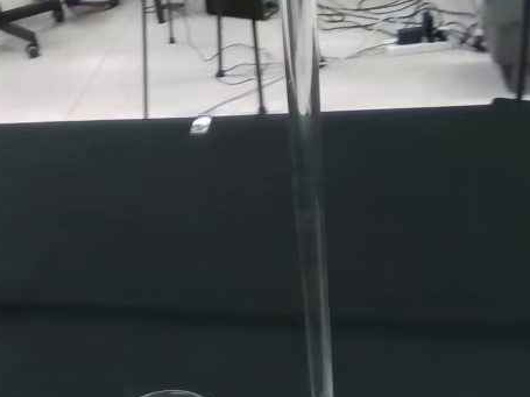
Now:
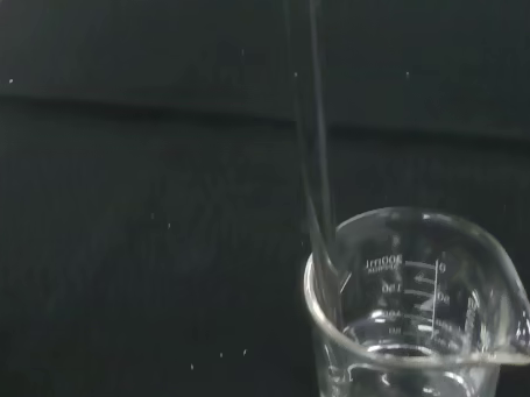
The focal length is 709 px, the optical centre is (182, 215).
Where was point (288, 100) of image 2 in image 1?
[117, 288]
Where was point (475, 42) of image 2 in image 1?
[247, 233]
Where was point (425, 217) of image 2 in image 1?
[178, 394]
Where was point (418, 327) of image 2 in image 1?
out of view
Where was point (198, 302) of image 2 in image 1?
out of view
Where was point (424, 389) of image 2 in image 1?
out of view
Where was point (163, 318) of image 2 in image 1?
out of view
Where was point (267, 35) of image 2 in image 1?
[101, 233]
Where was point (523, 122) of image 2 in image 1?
[277, 296]
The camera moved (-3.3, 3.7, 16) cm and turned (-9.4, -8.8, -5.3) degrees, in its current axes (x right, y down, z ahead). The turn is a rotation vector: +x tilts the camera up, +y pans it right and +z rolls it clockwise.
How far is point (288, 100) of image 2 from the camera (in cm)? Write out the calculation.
Match in image 1: (117, 288)
Lens distortion: small
Without the rotation = (117, 288) rotated by (9.4, 8.8, 5.3) degrees = (225, 170)
Disparity in y = 170 - 100 = 70 px
Pixels from centre = 170 - 215 = -45 px
Depth = (focal length * move down - pixels from centre * move ahead) / disparity = (709 * 3.7 - (-45) * 16) / 70 = (2623.3 - (-720)) / 70 = 3343.3 / 70 = 47.8 cm
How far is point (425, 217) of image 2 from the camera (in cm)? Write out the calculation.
Match in image 1: (178, 394)
Lens distortion: small
Without the rotation = (178, 394) rotated by (9.4, 8.8, 5.3) degrees = (275, 279)
Disparity in x = 275 - 425 = -150 px
Pixels from centre = 275 - 182 = 93 px
Depth = (focal length * move right - pixels from centre * move ahead) / disparity = (709 * (-3.3) - 93 * 16) / (-150) = (-2339.7 - 1488) / (-150) = -3827.7 / (-150) = 25.5 cm
